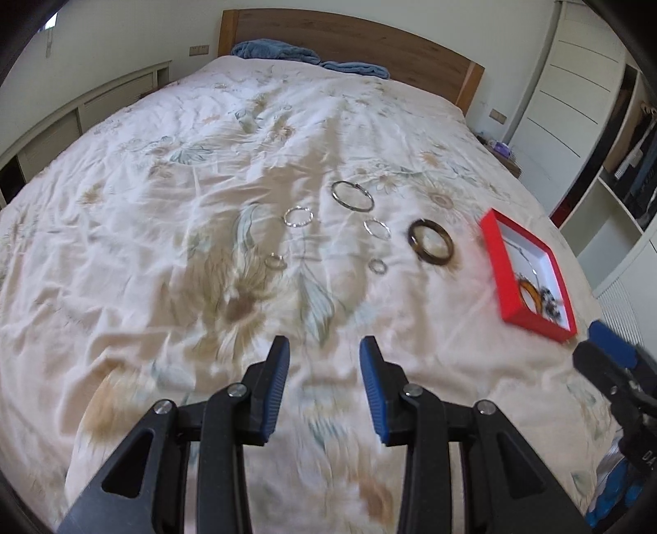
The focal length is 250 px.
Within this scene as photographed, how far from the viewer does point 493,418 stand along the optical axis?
5.7cm

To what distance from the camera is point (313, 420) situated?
173mm

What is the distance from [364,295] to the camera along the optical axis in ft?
0.872

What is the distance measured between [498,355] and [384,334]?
156 mm

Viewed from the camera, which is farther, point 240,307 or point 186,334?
point 240,307

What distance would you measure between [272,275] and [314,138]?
0.301 meters

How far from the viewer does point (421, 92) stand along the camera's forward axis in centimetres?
108.3

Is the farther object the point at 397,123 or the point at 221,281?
the point at 397,123

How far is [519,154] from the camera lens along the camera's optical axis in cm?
138.0

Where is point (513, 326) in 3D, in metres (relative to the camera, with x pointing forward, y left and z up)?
(0.275, -0.262, -0.069)

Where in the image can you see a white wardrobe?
(575, 81)

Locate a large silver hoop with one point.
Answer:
(351, 196)

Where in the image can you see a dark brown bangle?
(430,245)

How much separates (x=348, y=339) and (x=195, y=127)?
550 millimetres

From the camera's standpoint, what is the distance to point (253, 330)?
214 mm

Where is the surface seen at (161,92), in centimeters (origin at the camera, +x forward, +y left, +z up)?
(69.5, 71.1, 80.0)

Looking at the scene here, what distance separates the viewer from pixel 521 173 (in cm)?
138.5

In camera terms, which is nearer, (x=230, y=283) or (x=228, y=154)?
(x=230, y=283)

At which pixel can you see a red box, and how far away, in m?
[495,263], 0.319 m

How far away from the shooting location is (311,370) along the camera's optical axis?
203mm

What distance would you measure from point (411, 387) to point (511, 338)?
0.949ft
